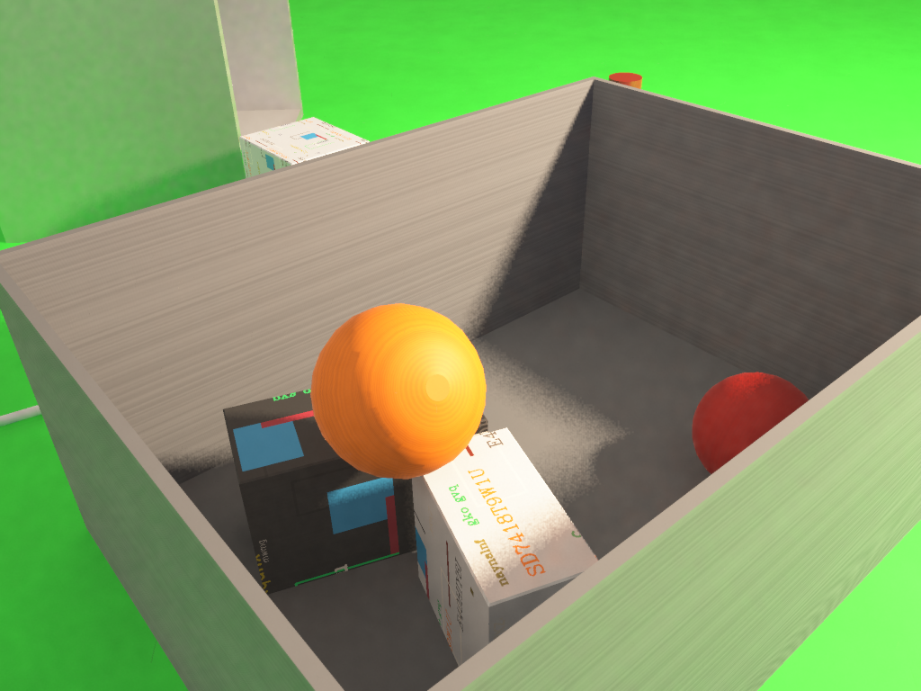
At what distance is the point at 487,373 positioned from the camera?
1.845ft

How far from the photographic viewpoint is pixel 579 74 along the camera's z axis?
1.174 meters

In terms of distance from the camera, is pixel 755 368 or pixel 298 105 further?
pixel 298 105

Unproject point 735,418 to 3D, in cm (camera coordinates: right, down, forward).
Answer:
(14.5, 3.9, 42.8)

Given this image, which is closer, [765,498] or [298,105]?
[765,498]

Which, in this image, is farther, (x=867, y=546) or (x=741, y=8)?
(x=741, y=8)

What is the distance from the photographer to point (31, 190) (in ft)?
2.383

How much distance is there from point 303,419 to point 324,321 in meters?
0.108

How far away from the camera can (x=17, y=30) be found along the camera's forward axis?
65.1 cm

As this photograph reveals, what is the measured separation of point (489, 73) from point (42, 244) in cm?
92.0

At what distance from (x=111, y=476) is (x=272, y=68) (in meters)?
0.809

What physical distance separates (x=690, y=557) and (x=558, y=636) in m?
0.058

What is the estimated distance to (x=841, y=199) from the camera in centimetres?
45.9

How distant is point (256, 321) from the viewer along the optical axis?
0.464m

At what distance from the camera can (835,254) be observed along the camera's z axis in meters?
0.475

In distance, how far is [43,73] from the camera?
670mm

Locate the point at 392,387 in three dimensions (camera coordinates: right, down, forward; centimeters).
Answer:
(-2.6, 1.6, 31.1)
